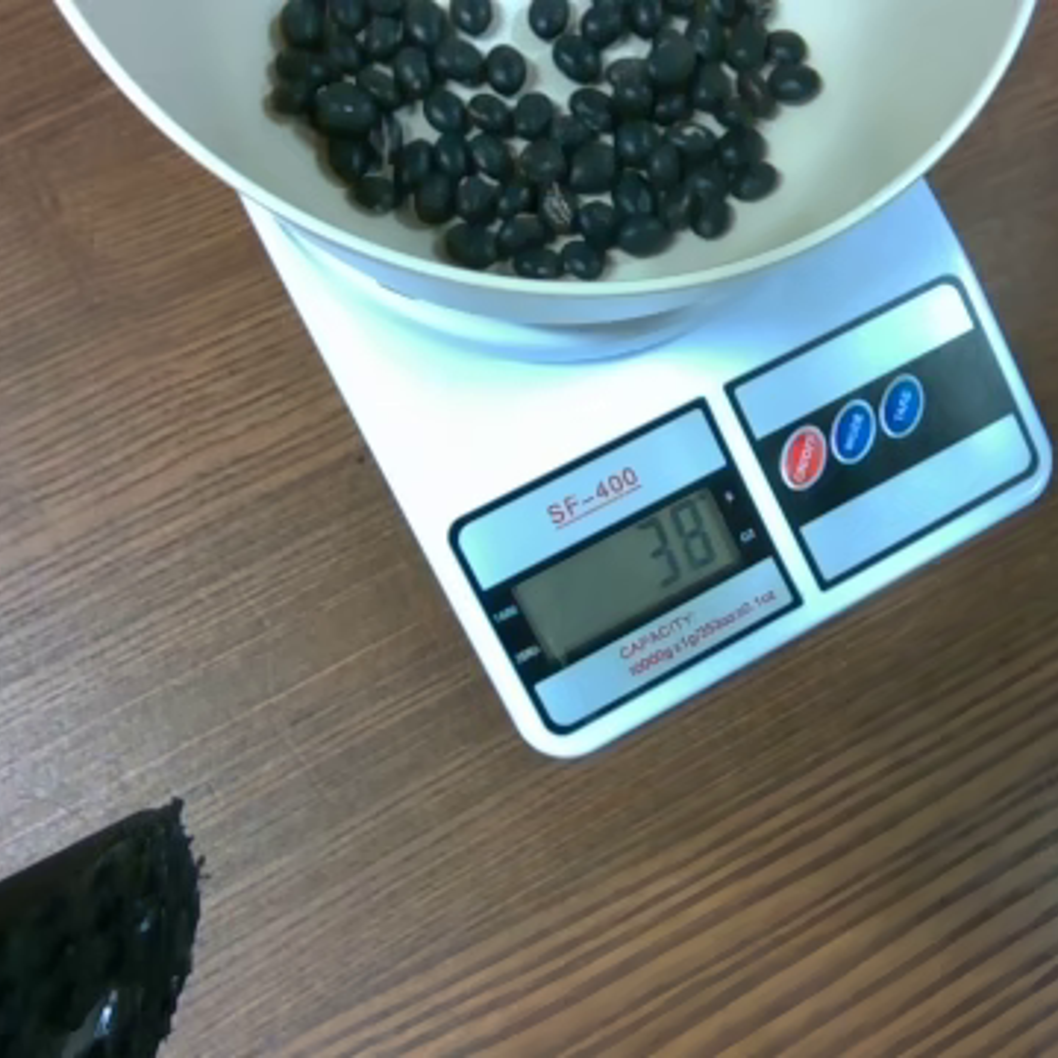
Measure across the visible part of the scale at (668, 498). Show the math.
True size ≈ 15.0 cm
Edges: (395, 490), (938, 209)
Size in pixels = sqrt((938 - 395)^2 + (490 - 209)^2) = 611 px
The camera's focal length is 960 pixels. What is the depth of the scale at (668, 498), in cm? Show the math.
Depth = focal length * true size / size in pixels = 960 * 15.0 / 611 = 23.6 cm
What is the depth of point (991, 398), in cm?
24.1
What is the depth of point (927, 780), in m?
0.25
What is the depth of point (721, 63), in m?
0.21
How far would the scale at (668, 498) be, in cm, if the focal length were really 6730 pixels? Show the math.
Depth = focal length * true size / size in pixels = 6730 * 15.0 / 611 = 165.2 cm
